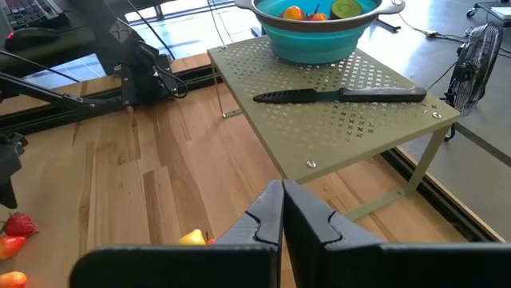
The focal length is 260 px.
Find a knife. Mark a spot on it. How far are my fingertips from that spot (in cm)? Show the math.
Where the fingertips would meet: pixel (285, 187), depth ≈ 10.9 cm
Knife: pixel (370, 95), depth ≈ 32.6 cm
Ahead = object depth - fingertip depth = 32.6 - 10.9 = 21.7 cm
Right of the fingertips ≈ 12.8 cm
Down from the fingertips ≈ -7.9 cm
Straight-line distance = √(ahead² + right² + down²) = √(21.7² + 12.8² + (-7.9)²) = 26.4 cm
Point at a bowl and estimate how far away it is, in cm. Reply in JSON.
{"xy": [309, 42], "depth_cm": 34.8}
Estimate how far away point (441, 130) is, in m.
0.330
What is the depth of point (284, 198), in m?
0.086
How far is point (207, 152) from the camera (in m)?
0.491
